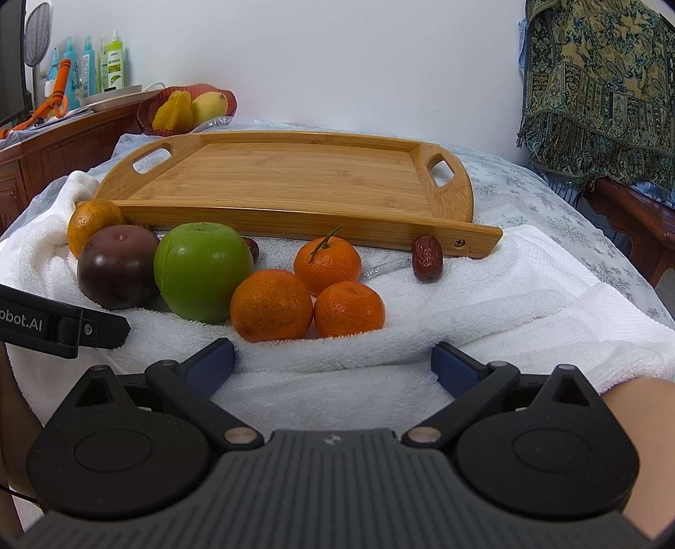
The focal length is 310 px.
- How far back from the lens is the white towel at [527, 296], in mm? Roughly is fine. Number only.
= 177
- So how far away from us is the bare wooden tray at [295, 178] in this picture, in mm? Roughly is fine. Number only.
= 305
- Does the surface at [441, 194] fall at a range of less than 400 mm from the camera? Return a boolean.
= True
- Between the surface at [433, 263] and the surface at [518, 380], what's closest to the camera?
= surface at [518, 380]
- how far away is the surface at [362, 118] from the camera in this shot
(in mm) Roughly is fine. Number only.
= 725
